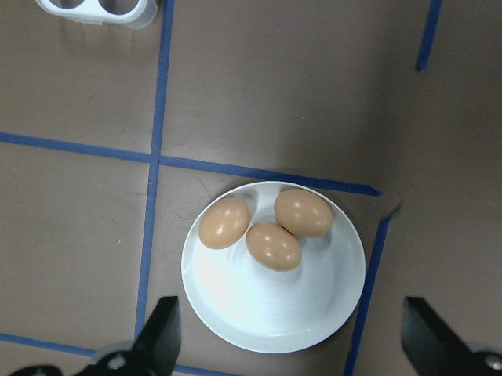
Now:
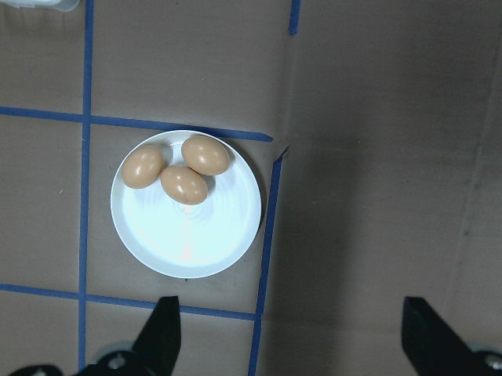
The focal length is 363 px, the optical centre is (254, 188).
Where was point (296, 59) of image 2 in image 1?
[421, 100]
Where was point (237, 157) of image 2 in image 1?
[339, 215]
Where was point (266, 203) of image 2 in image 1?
[366, 269]
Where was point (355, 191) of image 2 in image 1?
[477, 260]
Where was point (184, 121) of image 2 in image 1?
[275, 167]
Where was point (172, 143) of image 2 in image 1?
[260, 194]
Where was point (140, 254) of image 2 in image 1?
[210, 322]
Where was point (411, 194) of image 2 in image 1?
out of view
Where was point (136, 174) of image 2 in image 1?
[218, 233]
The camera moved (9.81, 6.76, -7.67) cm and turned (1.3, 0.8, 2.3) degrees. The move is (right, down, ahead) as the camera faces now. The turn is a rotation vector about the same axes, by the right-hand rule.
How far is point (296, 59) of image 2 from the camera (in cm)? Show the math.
Same point in image 1: (421, 100)
Lens distortion: small
Without the rotation = (421, 100) rotated by (-1.3, -0.8, -2.3) degrees = (411, 103)
Disparity in x = 411 - 296 = 115 px
Pixels from centre = 411 - 254 = 157 px
Depth = (focal length · move right - pixels from centre · move ahead) / disparity = (363 · 9.81 - 157 · (-7.67)) / 115 = (3561.03 - (-1204.19)) / 115 = 4765.22 / 115 = 41.4 cm
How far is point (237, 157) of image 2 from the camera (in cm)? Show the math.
Same point in image 1: (339, 215)
Lens distortion: small
Without the rotation = (339, 215) rotated by (-1.3, -0.8, -2.3) degrees = (335, 220)
Disparity in x = 335 - 237 = 98 px
Pixels from centre = 335 - 254 = 81 px
Depth = (focal length · move right - pixels from centre · move ahead) / disparity = (363 · 9.81 - 81 · (-7.67)) / 98 = (3561.03 - (-621.27)) / 98 = 4182.3 / 98 = 42.7 cm
